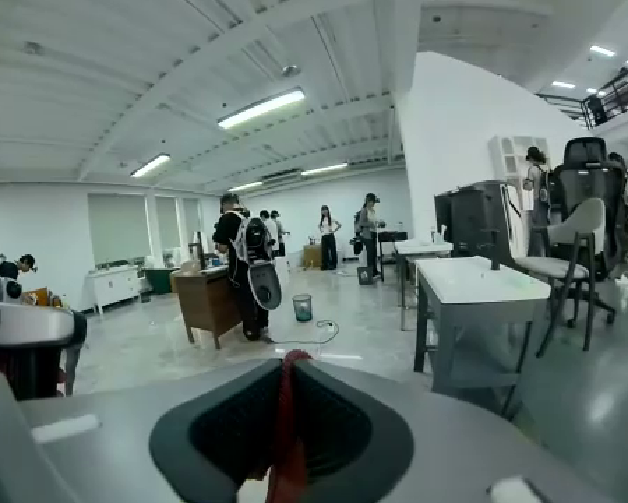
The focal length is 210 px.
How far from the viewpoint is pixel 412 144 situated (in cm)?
237.5

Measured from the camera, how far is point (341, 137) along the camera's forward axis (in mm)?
4059

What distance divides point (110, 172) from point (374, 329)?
17.795ft

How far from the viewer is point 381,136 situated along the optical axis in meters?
4.187

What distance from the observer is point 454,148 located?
8.571ft

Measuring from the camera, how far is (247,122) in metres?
2.958

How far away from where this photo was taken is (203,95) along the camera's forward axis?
2.038 meters

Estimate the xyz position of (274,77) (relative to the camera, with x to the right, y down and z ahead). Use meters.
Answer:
(-0.417, -2.066, 2.055)

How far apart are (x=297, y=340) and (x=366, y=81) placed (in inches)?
127.83

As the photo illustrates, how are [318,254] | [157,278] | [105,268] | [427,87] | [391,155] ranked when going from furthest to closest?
[318,254]
[391,155]
[157,278]
[105,268]
[427,87]

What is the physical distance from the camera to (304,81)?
223.7 cm

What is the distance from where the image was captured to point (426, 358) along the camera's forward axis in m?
1.419

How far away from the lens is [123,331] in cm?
207.9

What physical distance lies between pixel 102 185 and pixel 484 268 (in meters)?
5.885

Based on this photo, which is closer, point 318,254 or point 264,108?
point 264,108

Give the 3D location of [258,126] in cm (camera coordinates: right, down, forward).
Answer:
(-88.5, -211.6, 316.8)

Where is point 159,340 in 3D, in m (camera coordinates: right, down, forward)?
(-1.766, 1.039, 1.941)

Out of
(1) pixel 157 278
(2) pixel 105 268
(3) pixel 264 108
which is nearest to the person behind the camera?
(3) pixel 264 108

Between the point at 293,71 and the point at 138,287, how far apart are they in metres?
4.778

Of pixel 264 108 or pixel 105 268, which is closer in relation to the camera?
pixel 264 108

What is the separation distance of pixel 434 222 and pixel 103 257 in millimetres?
5934

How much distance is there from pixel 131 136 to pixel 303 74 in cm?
265.8

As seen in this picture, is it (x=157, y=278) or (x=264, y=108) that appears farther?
(x=157, y=278)
